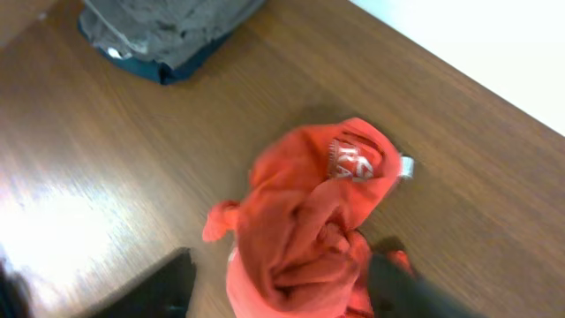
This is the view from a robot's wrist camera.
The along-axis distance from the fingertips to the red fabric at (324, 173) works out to 26.4cm.
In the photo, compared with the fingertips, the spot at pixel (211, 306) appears lower.
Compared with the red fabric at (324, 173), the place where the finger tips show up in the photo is lower.
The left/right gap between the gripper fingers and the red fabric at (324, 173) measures 5.6cm to the right.
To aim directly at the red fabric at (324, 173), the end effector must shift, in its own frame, down.
